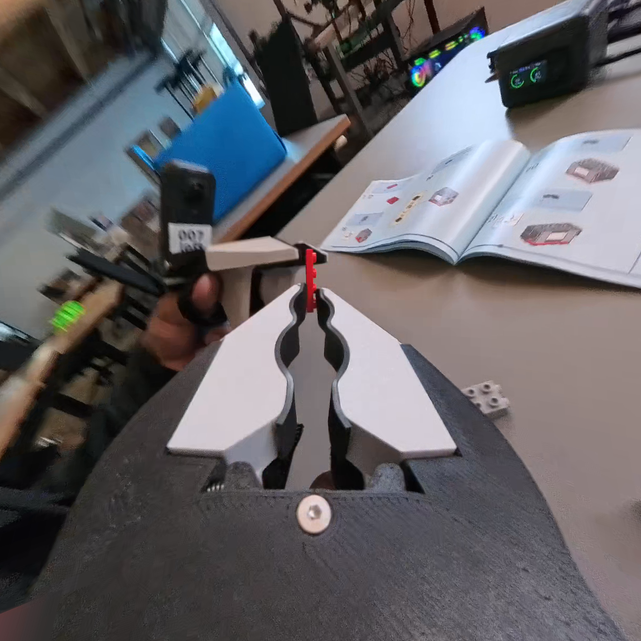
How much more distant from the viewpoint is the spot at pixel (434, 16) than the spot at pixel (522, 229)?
74.9 inches

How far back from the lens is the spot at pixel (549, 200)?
7.8 inches

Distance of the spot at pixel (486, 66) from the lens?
16.8 inches

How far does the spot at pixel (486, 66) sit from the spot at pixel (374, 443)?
23.2 inches

